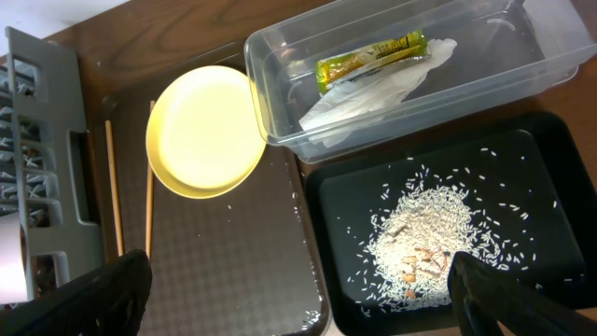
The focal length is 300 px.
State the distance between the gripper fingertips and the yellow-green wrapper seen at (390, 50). roughly 33.4cm
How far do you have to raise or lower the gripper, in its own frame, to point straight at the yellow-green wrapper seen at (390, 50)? up by 4.8cm
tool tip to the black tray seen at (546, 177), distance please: roughly 35.2cm
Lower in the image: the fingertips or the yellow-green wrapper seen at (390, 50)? the fingertips
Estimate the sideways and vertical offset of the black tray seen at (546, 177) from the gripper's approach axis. right by 26.7cm, down by 7.3cm
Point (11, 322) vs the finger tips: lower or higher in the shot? lower
